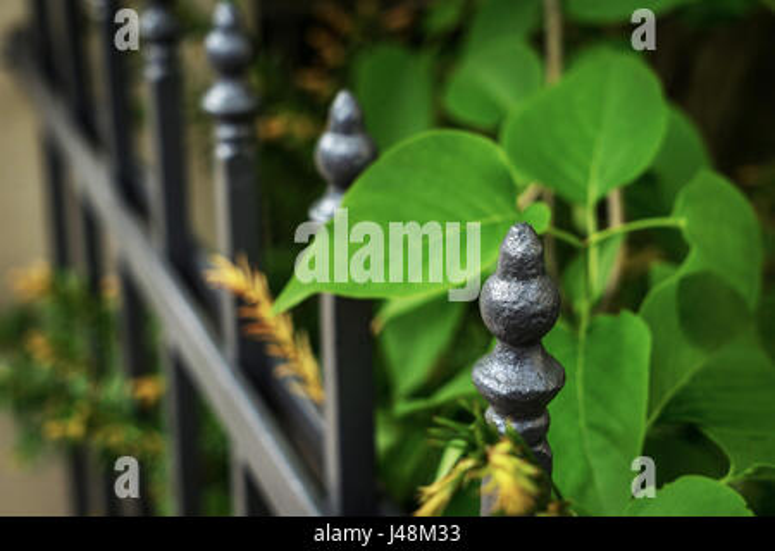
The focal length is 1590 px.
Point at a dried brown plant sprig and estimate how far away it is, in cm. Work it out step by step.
Location: (269, 324)
Edge pixels: (221, 257), (322, 400)
Apparent span = sqrt((322 - 221)^2 + (400 - 257)^2) = 175 px
Real span: about 7.1 cm
Depth = focal length * real span / apparent span = 1590 * 7.1 / 175 = 64.5 cm
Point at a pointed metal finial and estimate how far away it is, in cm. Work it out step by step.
Location: (520, 341)
Edge pixels: (517, 224), (550, 474)
Apparent span = sqrt((550 - 517)^2 + (474 - 224)^2) = 252 px
Real span: about 7.1 cm
Depth = focal length * real span / apparent span = 1590 * 7.1 / 252 = 44.8 cm
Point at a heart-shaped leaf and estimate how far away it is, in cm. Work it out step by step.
Location: (415, 202)
Edge pixels: (276, 307), (508, 164)
Apparent span = sqrt((508 - 276)^2 + (307 - 164)^2) = 273 px
Real span: about 8.5 cm
Depth = focal length * real span / apparent span = 1590 * 8.5 / 273 = 49.5 cm
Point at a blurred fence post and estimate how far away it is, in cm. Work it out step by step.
Location: (345, 329)
Edge pixels: (341, 92), (352, 512)
Apparent span = sqrt((352 - 341)^2 + (512 - 92)^2) = 420 px
Real span: about 15.9 cm
Depth = focal length * real span / apparent span = 1590 * 15.9 / 420 = 60.2 cm
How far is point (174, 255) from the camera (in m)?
0.840
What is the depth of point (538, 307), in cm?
44.1
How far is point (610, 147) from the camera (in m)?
0.544
